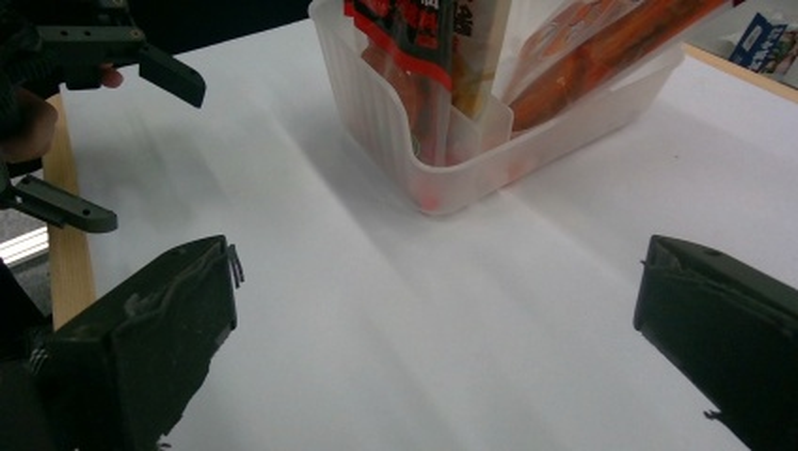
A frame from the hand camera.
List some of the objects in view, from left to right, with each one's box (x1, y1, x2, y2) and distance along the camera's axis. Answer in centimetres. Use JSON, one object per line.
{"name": "translucent plastic bin", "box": [309, 0, 683, 214], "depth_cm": 23.6}
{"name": "orange sausage package", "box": [352, 0, 454, 165], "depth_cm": 20.3}
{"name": "orange sausage package", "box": [501, 0, 740, 133], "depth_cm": 23.1}

